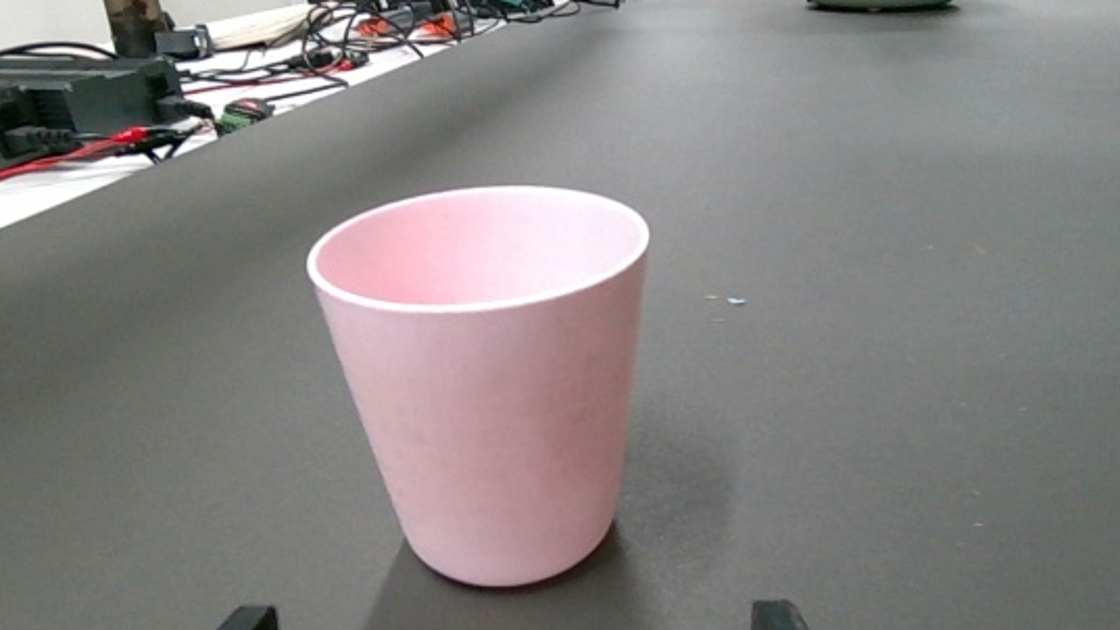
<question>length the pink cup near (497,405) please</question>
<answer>100 millimeters</answer>
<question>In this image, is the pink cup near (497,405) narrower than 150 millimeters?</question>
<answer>yes</answer>
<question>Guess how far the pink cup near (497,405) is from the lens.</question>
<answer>166 millimeters</answer>
